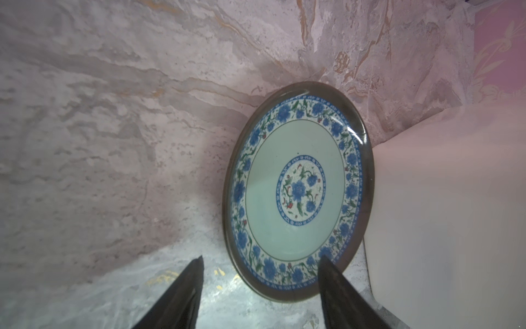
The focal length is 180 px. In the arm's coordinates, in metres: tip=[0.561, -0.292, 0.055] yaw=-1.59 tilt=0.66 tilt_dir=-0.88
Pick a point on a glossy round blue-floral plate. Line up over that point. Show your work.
Glossy round blue-floral plate: pixel (295, 191)
Spot straight below the gripper: (239, 247)
Gap right in the image ≈ 0.056 m
Gap up in the image ≈ 0.025 m
Image right, in the arm's axes = (cos(yaw), sin(yaw)) = (cos(-1.59), sin(-1.59)) = (-0.019, -1.000)
Image up, in the arm's axes = (-sin(yaw), cos(yaw)) = (1.000, -0.019)
Move = gap right × image right + gap up × image up = 0.056 × (-0.019, -1.000) + 0.025 × (1.000, -0.019) = (0.024, -0.056) m
Target = tip + move = (0.561, -0.292) + (0.024, -0.056) = (0.585, -0.348) m
Length of the move = √(0.024² + (-0.056)²) = 0.061 m
Lined up already (within 0.02 m)? 0.061 ≥ 0.02, so no
